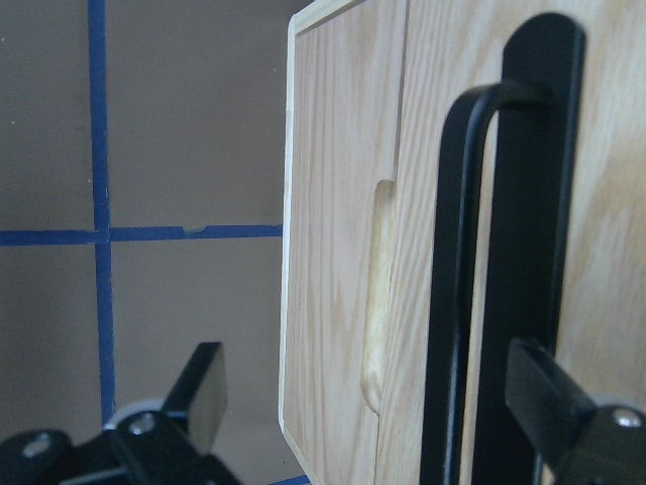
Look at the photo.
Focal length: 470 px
Checking: how far is pixel 289,197 from my camera right now? Reply in plain English.
The distance from the camera to pixel 289,197 comes out to 36.5 centimeters.
Distance, pixel 479,407 to pixel 289,197? Reply in plain English.
The Euclidean distance from pixel 479,407 to pixel 289,197 measures 23.4 centimeters.
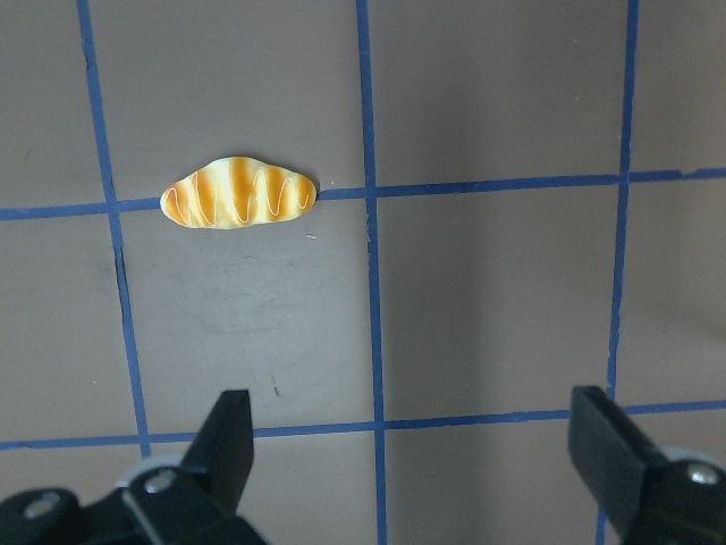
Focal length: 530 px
Checking: how far is pixel 445,263 from my camera right now? Reply in plain English.
The distance from the camera to pixel 445,263 comes out to 51.2 centimeters.
Distance, pixel 506,111 to pixel 10,362? Reply in plain English.
The Euclidean distance from pixel 506,111 to pixel 10,362 measures 53.2 centimeters.
